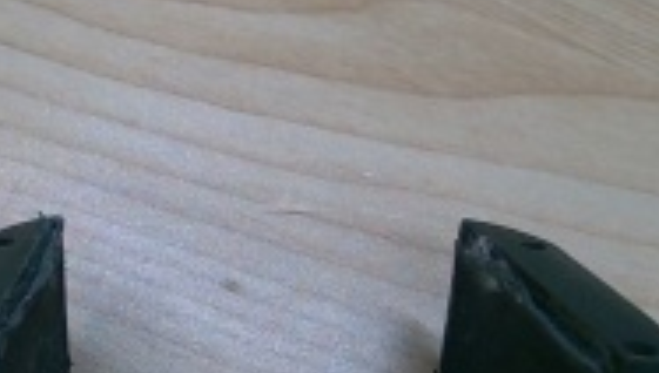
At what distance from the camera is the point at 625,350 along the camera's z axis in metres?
0.071

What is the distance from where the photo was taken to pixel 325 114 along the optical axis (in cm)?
13.4

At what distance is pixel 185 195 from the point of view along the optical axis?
0.121 meters

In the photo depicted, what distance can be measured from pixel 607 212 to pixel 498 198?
1.7cm

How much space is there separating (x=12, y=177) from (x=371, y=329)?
6.1 cm

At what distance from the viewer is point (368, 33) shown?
0.482ft

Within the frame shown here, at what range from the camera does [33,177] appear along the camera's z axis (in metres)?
0.118

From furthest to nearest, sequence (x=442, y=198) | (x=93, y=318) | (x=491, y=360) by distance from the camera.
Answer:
(x=442, y=198)
(x=93, y=318)
(x=491, y=360)

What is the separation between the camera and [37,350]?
0.245 ft

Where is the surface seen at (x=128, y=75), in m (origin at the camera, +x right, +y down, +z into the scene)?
(-0.035, -0.020, 0.133)

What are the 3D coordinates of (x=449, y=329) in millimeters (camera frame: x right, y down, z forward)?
(16, 20, 108)

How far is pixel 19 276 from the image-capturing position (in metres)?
0.074

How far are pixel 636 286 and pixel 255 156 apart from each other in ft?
0.202

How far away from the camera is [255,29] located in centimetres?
14.3

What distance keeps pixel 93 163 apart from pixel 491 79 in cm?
7.2

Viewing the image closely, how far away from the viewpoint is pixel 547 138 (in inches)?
5.44

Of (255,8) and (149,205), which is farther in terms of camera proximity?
(255,8)

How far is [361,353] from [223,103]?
0.163 ft

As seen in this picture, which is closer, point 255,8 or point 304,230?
point 304,230

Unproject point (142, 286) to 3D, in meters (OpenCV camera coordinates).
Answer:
(-0.028, 0.015, 0.111)

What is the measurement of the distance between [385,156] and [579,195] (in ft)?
0.103

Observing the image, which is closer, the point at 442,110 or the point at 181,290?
the point at 181,290

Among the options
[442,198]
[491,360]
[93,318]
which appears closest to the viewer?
[491,360]
